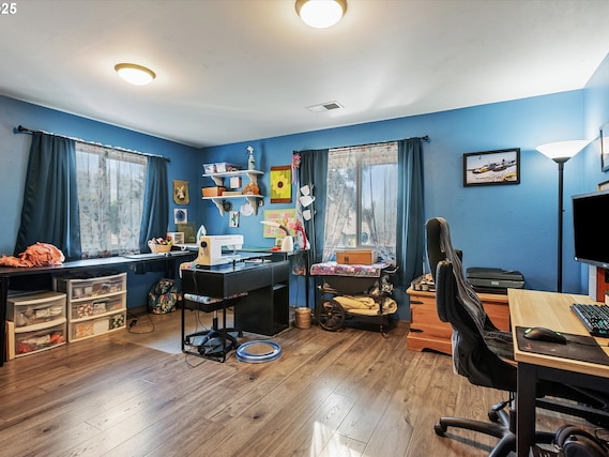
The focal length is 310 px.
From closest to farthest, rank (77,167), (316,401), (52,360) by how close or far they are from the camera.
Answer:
(316,401)
(52,360)
(77,167)

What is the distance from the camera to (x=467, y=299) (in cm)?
163

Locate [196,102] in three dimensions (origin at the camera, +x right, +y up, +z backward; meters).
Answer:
(-1.10, 1.29, -3.21)

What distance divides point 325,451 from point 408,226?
243 cm

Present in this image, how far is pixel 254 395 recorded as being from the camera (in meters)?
2.15

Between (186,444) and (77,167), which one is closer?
(186,444)

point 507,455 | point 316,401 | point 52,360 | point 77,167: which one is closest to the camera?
point 507,455

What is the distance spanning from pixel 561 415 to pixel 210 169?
4.58m

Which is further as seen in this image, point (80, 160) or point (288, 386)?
point (80, 160)

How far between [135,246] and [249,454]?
3378 millimetres

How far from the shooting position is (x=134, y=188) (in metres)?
4.20

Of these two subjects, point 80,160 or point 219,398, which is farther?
point 80,160

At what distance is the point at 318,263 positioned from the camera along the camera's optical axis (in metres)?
3.92

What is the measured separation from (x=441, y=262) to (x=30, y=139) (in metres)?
4.02

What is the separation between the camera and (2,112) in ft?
10.0

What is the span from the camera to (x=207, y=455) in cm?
160

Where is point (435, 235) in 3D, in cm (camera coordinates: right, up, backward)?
(66, -4, -157)

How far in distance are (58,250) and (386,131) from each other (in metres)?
3.75

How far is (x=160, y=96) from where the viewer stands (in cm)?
308

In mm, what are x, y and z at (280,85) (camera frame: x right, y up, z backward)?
(-207, 1276, -2791)

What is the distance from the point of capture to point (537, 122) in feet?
9.71

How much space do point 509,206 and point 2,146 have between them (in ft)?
16.3

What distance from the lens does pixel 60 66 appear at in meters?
2.48
